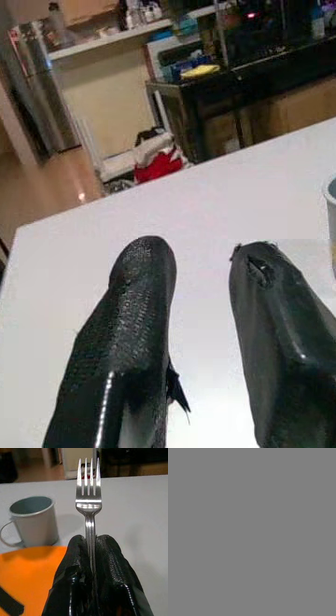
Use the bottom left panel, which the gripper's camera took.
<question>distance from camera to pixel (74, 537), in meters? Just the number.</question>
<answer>0.093</answer>
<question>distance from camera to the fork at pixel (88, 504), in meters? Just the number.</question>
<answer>0.119</answer>
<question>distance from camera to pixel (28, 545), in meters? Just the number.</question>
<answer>0.258</answer>
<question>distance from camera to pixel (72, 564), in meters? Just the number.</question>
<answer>0.063</answer>
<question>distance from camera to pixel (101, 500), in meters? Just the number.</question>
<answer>0.121</answer>
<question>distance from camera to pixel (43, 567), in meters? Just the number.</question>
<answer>0.228</answer>
